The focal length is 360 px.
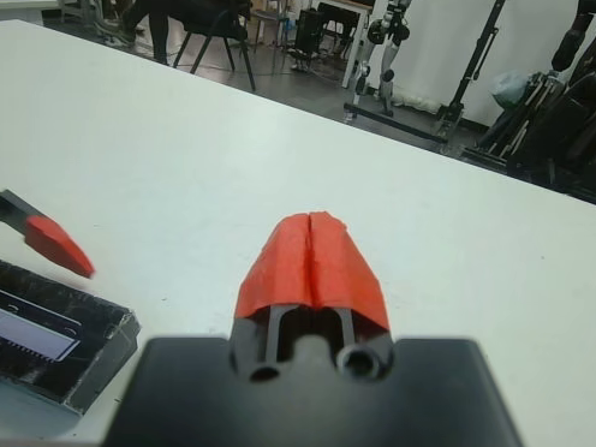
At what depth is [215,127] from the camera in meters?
0.512

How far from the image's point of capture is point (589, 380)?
0.890ft

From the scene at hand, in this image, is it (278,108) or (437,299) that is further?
(278,108)

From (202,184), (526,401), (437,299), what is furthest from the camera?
(202,184)

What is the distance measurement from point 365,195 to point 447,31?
3196mm

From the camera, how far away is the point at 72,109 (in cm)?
47.2

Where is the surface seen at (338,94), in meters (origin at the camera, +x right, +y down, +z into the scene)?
(0.350, -1.111, 3.202)

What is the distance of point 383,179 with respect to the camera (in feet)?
1.601

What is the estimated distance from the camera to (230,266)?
30.0cm

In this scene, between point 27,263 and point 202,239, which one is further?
point 202,239

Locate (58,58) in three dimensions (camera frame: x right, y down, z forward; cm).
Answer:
(-38.6, -26.5, 60.7)

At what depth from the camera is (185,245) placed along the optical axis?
0.310 metres

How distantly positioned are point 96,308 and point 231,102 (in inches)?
18.57

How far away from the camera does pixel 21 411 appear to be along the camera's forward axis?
7.08 inches

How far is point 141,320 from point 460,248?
32.4 cm

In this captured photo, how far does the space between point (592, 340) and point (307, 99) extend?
2.834 metres

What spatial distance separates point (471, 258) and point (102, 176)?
39.0 centimetres

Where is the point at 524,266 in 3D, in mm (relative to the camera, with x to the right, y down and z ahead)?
(250, 47, 386)

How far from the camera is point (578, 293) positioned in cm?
36.4

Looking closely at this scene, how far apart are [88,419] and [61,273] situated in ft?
0.395

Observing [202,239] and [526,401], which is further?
[202,239]

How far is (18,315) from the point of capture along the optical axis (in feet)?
0.604

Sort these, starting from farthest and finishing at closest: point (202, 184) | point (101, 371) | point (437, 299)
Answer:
point (202, 184) → point (437, 299) → point (101, 371)
